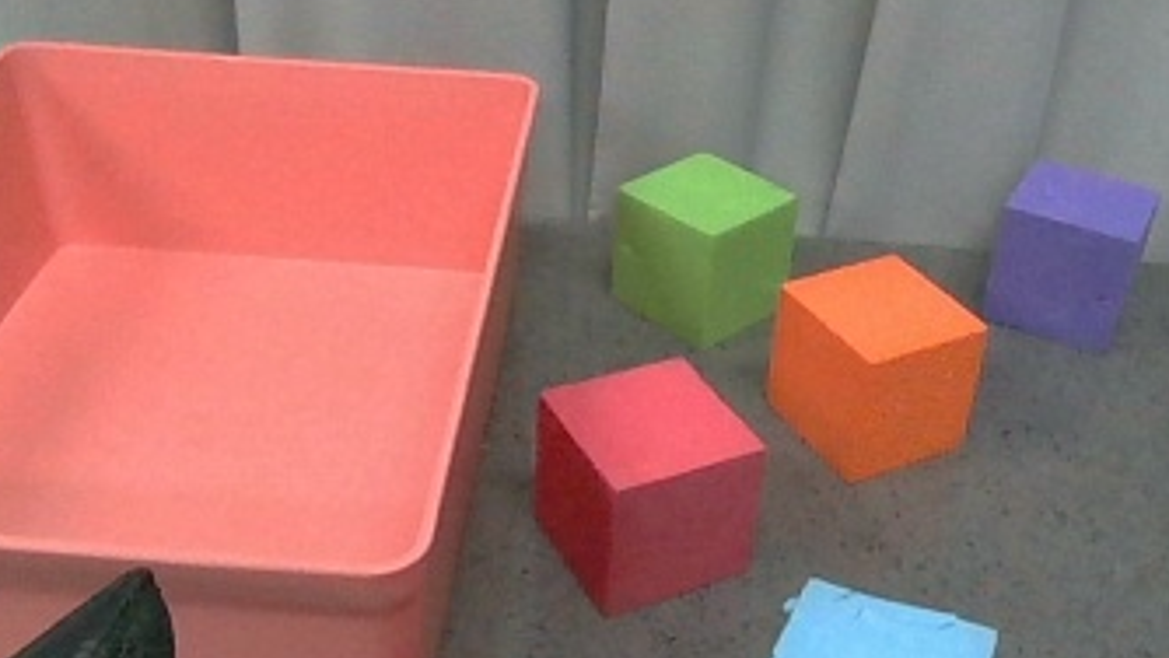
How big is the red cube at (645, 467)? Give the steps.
True size ≈ 8.3 cm
Endpoints: (616, 372), (685, 592)
Apparent size = sqrt((685 - 616)^2 + (592 - 372)^2) = 231 px
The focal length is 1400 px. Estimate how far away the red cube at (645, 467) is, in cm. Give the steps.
Distance from the camera = focal length * true size / apparent size = 1400 * 8.3 / 231 = 50.3 cm
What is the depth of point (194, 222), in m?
0.667
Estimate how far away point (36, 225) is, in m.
0.649
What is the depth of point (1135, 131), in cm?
70.3
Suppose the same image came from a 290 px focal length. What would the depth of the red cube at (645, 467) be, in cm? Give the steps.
Distance from the camera = focal length * true size / apparent size = 290 * 8.3 / 231 = 10.4 cm
